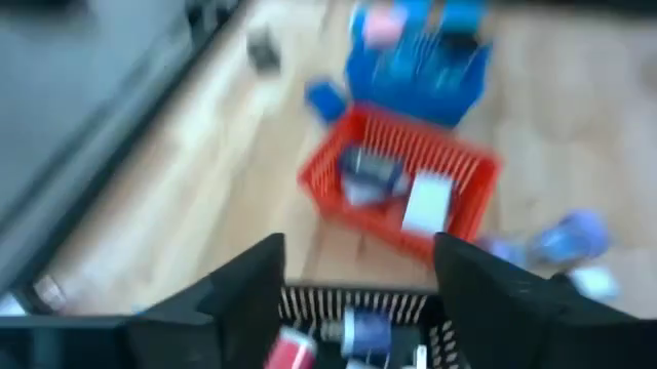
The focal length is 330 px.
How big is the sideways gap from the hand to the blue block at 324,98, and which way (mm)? left: 20
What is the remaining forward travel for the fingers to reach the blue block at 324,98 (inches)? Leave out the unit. 12.9
